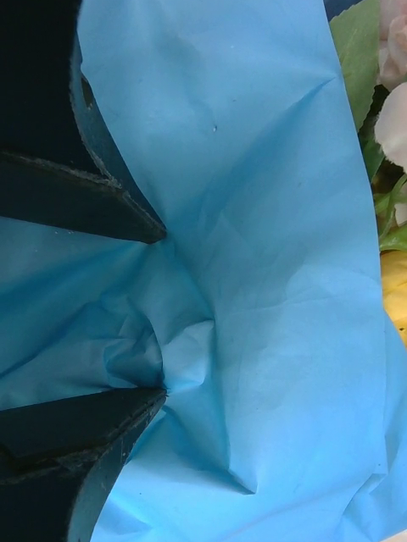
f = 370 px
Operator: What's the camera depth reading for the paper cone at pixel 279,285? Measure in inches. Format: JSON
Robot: {"result_in": 4.6}
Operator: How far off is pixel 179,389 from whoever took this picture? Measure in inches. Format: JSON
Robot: {"result_in": 5.3}
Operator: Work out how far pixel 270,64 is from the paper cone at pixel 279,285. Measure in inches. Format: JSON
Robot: {"result_in": 2.7}
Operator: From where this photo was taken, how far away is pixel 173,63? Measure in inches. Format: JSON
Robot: {"result_in": 4.8}
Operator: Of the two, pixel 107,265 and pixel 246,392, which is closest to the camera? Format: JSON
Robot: {"result": "pixel 246,392"}
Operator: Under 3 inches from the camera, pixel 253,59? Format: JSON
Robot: {"result": false}
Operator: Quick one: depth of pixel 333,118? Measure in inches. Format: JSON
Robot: {"result_in": 4.7}
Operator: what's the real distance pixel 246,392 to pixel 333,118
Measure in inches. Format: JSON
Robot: {"result_in": 3.6}
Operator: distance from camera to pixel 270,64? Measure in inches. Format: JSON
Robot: {"result_in": 4.8}
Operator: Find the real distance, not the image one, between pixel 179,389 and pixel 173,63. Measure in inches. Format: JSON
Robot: {"result_in": 4.4}
